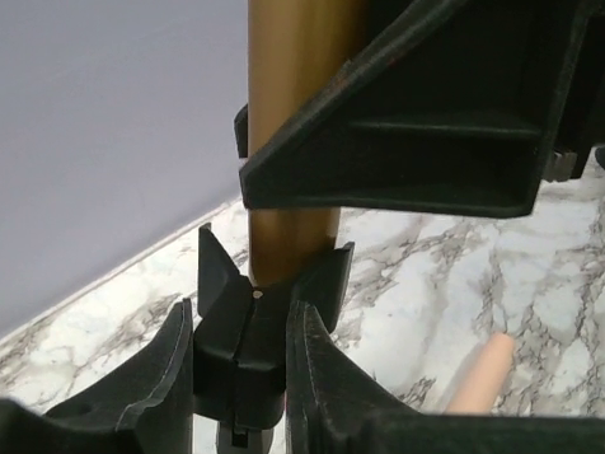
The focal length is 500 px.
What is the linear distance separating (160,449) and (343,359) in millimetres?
40

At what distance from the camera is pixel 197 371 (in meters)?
0.109

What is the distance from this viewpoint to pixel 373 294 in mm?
547

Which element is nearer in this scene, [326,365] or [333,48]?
[326,365]

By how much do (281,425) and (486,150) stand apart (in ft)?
1.188

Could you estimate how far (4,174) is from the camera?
16.53 inches

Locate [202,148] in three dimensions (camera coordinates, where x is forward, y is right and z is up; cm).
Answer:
(58.2, -11.7, 9.2)

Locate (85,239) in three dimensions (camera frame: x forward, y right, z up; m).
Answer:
(0.519, -0.232, -0.013)

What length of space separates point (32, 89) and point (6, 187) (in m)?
0.090

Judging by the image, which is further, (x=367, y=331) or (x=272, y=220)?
(x=367, y=331)

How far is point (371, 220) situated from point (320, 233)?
462 millimetres

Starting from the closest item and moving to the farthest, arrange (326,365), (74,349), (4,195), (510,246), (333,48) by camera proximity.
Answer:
(326,365), (333,48), (4,195), (74,349), (510,246)

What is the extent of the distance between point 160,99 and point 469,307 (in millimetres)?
389

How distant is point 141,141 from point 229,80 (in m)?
0.123

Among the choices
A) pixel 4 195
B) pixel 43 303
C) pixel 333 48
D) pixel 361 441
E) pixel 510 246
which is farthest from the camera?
pixel 510 246

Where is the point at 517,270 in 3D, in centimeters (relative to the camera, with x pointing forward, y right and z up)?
(57.9, 24.5, -5.0)

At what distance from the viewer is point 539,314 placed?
0.534m

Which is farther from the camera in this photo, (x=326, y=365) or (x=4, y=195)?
(x=4, y=195)

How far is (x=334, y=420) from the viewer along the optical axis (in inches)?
2.54

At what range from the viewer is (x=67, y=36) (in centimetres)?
40.5

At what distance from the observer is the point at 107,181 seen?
0.503m

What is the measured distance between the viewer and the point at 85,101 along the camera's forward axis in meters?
0.444

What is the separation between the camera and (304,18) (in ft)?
0.428
